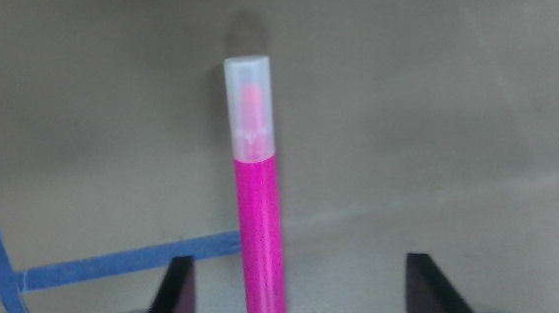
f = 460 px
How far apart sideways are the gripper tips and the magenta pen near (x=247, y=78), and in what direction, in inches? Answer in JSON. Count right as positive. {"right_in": -0.7}
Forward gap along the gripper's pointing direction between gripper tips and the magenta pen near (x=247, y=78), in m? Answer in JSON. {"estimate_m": 0.013}
